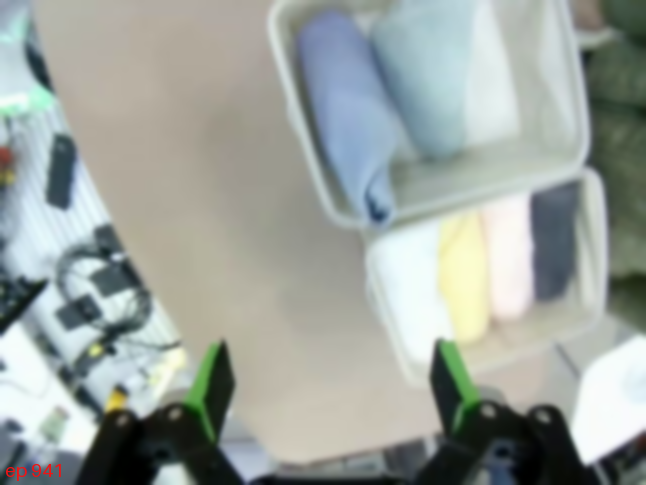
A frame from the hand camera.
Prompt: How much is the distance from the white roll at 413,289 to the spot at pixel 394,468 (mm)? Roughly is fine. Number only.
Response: 2273

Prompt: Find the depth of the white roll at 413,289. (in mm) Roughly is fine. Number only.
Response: 390

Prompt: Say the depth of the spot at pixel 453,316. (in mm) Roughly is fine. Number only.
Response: 438

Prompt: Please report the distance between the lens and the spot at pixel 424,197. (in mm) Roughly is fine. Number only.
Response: 344

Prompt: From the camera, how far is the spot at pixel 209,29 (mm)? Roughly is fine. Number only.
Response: 371

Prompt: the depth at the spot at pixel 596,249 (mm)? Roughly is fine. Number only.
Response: 363

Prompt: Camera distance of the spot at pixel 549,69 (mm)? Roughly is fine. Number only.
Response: 302

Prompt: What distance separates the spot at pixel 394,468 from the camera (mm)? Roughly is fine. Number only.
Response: 2133

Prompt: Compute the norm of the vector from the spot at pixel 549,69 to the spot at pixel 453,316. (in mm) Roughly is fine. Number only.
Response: 315

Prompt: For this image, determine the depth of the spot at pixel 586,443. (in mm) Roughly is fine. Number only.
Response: 791

